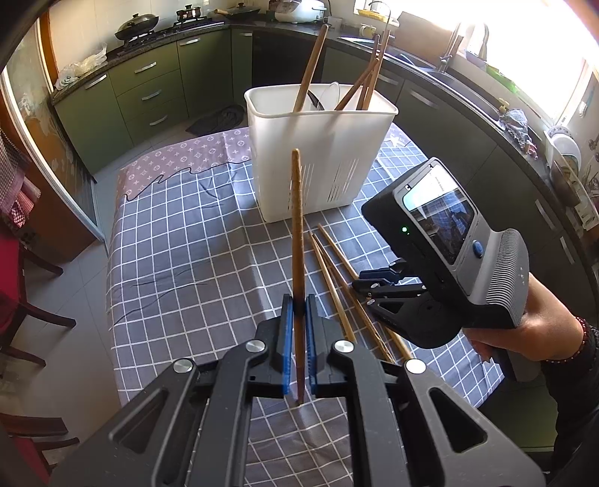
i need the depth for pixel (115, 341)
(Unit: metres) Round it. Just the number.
0.20
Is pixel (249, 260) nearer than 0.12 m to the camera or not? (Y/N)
N
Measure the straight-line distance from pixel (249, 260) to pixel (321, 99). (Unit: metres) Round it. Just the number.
0.20
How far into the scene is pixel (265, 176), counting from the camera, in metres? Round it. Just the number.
0.22
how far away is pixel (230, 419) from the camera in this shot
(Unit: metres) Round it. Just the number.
0.05
